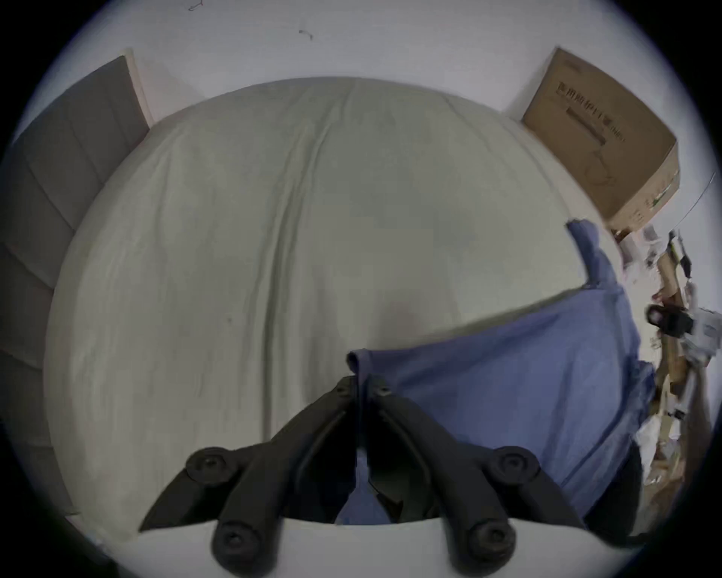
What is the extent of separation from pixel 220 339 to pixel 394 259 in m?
0.17

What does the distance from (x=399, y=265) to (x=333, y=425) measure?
14.8 centimetres

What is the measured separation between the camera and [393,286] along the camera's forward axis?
180mm

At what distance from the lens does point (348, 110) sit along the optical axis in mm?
331

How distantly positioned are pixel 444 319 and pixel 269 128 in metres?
0.40

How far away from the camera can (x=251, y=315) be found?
0.16 metres

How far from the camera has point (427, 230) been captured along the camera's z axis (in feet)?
0.69

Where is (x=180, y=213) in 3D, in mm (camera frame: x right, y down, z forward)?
(-225, -95, 193)

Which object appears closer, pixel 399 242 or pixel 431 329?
pixel 431 329

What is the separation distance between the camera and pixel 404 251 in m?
0.20

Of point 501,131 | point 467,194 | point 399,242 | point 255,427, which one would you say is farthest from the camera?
point 501,131

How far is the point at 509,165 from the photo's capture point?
31.8 cm

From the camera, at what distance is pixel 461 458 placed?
0.150 feet

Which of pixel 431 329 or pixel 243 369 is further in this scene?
pixel 431 329

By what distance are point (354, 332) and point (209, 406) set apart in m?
0.13

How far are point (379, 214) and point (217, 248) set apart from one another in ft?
0.55

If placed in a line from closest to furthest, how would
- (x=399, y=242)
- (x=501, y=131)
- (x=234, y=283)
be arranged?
(x=234, y=283) → (x=399, y=242) → (x=501, y=131)

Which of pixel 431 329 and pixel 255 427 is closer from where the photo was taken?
pixel 255 427

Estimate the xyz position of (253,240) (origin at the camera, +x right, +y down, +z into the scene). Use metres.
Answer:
(-0.103, -0.048, 0.185)

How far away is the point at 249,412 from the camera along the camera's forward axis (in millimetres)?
127

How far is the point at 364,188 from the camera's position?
0.23 metres

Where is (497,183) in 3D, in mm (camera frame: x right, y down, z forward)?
(222, -174, 275)

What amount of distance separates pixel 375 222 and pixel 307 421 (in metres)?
0.18
